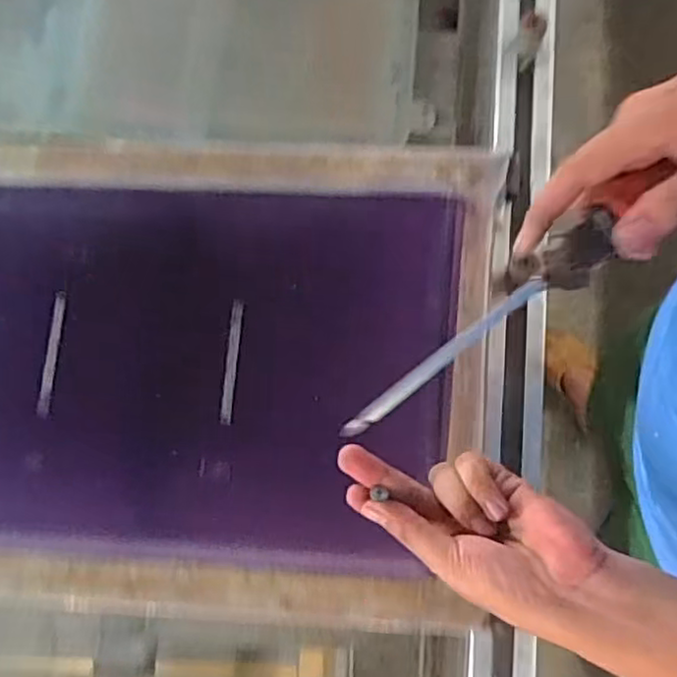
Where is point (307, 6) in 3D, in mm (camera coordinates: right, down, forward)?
(-27, -309, 735)

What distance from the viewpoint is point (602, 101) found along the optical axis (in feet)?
5.405

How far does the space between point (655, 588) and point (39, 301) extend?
524mm

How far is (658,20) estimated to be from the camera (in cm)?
168.4

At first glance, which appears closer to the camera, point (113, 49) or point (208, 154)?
point (208, 154)

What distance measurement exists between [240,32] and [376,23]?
131mm

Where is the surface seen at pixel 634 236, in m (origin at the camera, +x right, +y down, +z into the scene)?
(0.150, -0.048, 0.352)

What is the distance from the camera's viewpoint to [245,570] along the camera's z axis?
1.646 ft

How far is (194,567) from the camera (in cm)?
50.4

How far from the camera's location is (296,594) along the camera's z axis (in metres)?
0.492

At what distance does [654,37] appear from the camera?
167.4 cm

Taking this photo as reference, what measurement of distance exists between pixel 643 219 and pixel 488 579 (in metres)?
0.199

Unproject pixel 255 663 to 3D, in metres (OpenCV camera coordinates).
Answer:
(-0.067, 0.264, 0.522)

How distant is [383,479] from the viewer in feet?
1.259

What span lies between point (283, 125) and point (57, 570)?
0.447 metres

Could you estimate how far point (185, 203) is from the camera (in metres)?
0.631

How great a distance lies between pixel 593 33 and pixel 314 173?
4.174ft

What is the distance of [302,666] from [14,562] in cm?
23.8

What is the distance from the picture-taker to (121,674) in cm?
52.4
